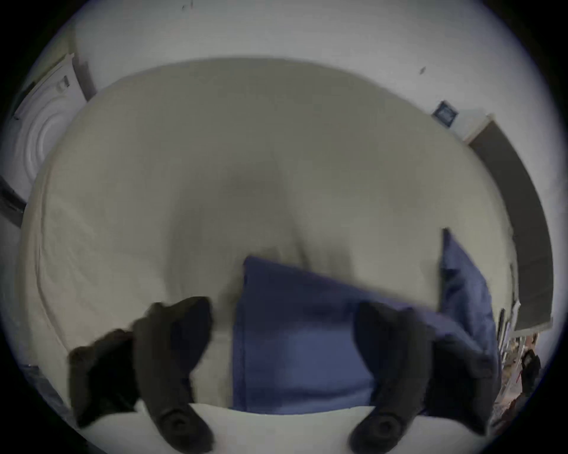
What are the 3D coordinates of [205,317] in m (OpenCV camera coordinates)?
(-0.048, 0.054, 0.085)

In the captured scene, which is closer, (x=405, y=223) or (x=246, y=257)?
(x=246, y=257)

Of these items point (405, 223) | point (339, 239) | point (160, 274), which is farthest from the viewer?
point (405, 223)

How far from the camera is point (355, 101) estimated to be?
0.867 ft

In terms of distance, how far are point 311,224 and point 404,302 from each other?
0.390 feet

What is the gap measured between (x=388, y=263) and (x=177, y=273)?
0.178 meters

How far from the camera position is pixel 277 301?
0.110 meters

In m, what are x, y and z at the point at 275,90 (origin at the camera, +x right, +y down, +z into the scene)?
(-0.015, -0.239, 0.227)

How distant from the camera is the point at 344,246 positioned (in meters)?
0.133

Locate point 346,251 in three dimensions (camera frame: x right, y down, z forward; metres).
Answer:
(0.051, 0.020, 0.132)

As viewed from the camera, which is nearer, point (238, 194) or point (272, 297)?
point (272, 297)

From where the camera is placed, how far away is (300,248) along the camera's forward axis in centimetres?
12.6

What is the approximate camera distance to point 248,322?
0.333 ft

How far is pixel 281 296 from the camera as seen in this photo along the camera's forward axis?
4.40 inches

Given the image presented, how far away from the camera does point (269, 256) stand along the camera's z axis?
12.0cm

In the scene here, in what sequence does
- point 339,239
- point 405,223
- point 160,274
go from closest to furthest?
point 160,274
point 339,239
point 405,223

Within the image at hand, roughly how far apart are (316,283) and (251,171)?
0.361ft

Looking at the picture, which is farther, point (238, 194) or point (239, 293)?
point (238, 194)

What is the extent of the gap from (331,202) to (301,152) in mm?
65

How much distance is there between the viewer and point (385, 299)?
0.121 m

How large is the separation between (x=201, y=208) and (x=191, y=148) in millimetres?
79

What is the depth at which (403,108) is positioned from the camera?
1.131ft

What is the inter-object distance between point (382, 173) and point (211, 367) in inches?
10.19
